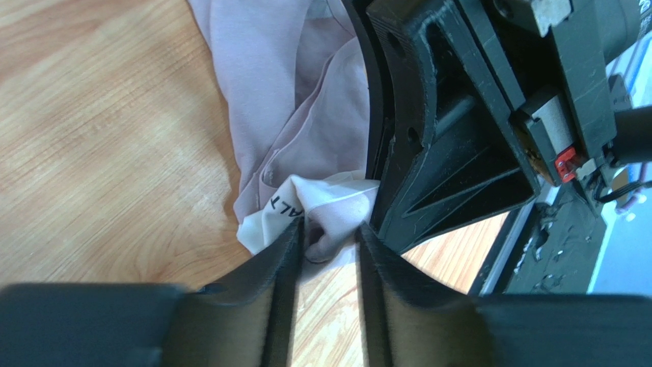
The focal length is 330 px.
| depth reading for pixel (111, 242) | 5 inches |
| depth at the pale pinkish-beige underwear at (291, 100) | 7 inches |
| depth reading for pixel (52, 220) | 5 inches |
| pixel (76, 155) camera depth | 5 inches |
